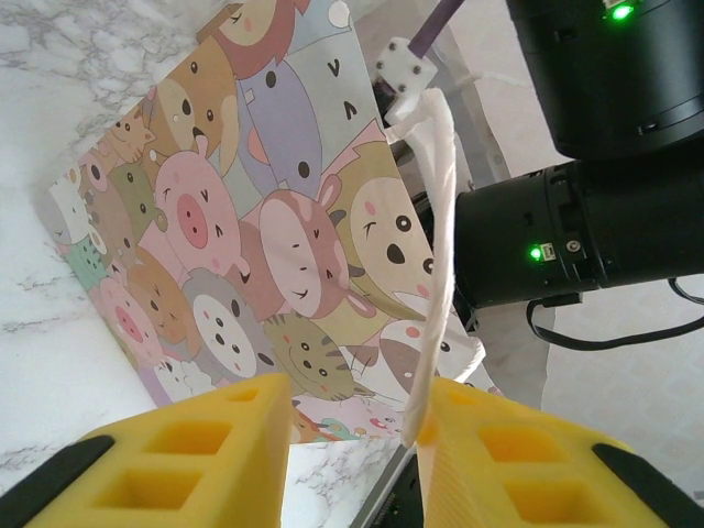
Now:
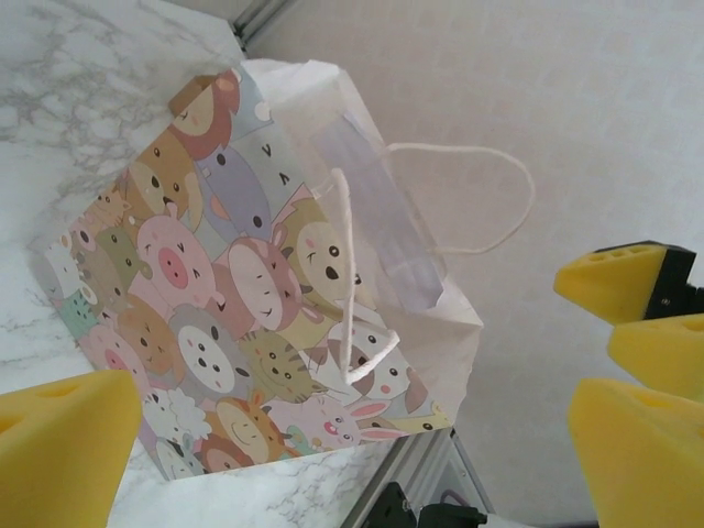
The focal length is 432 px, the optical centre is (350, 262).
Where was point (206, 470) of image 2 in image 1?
hidden
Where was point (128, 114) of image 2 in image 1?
[152, 45]
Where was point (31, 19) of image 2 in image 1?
out of view
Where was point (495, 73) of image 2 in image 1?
hidden
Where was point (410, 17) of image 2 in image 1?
out of view
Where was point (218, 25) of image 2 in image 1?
out of view
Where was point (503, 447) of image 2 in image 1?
hidden
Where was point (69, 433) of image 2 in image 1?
on the gripper
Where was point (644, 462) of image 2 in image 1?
on the gripper
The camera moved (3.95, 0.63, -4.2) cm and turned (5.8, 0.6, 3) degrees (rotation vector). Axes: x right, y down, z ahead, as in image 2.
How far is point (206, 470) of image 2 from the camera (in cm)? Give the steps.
Same point in image 1: hidden, so can't triangulate
Estimated depth ≈ 33.2 cm
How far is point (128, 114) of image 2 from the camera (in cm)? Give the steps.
Same point in image 1: (152, 45)
Lens distortion: small
Corrected for the turn = (152, 45) rotated by (-5.8, -0.6, -3) degrees = (146, 107)
Disparity in x = 146 − 128 = 18 px
Pixels from centre = 146 − 350 = -204 px
Depth = (focal length × move right − pixels from centre × move ahead) / disparity = (432 × 3.95 − (-204) × (-4.2)) / 18 = (1706.4 − 856.8) / 18 = 849.6 / 18 = 47.2 cm
